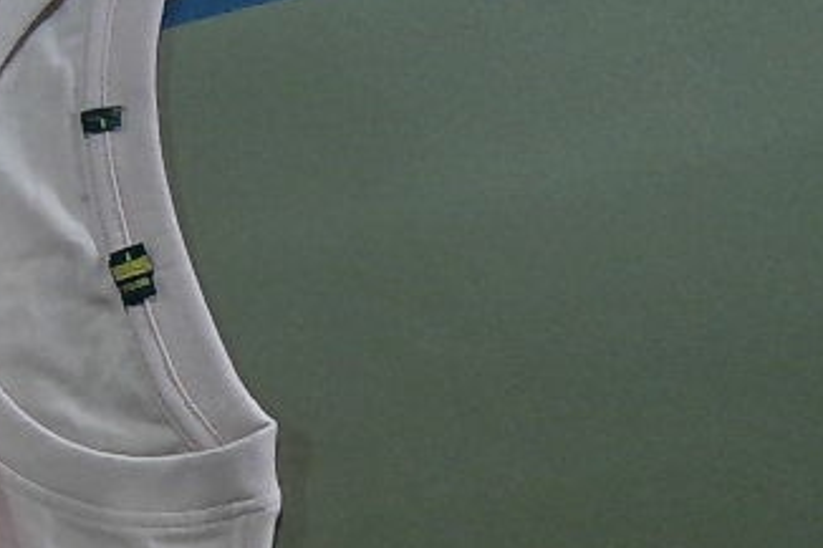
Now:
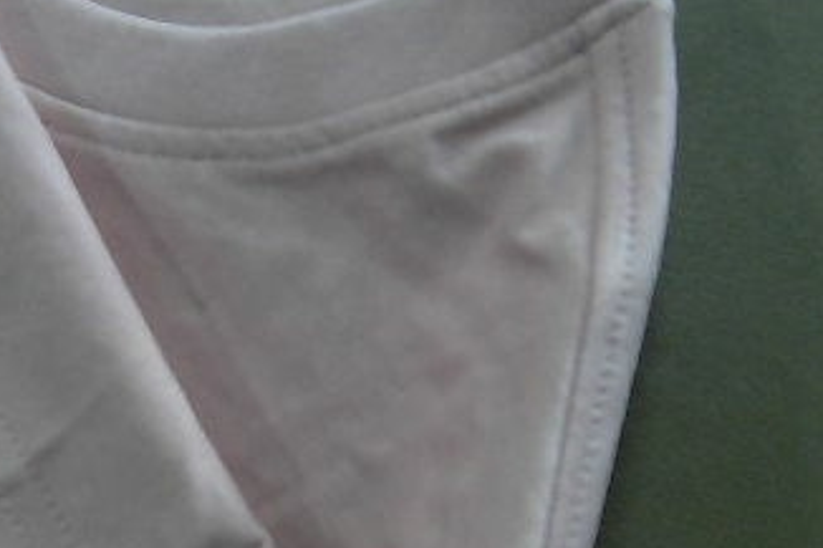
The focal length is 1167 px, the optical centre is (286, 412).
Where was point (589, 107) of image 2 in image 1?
out of view
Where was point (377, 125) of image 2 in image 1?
[128, 519]
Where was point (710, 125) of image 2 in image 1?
out of view
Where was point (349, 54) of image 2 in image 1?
[126, 478]
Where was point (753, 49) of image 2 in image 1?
[323, 538]
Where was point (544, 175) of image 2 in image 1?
out of view
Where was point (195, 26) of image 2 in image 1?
[62, 438]
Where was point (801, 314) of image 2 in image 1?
out of view
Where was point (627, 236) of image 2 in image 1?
out of view
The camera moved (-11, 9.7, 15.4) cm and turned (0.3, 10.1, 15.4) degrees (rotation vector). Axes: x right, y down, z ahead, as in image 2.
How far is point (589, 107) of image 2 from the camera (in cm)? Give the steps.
In image 1: out of view, so can't triangulate
Depth ~ 17.6 cm
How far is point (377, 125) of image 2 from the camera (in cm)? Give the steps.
In image 1: (128, 519)
Lens distortion: small
Corrected for the turn = (128, 519) rotated by (-0.3, -10.1, -15.4) degrees = (-49, 597)
Parallax in y = 597 - 125 = 472 px
Pixels from centre = 597 - 412 = 185 px
Depth = (focal length * move down - pixels from centre * move ahead) / parallax = (1167 * 9.7 - 185 * 15.4) / 472 = (11319.9 - 2849) / 472 = 8470.9 / 472 = 17.9 cm
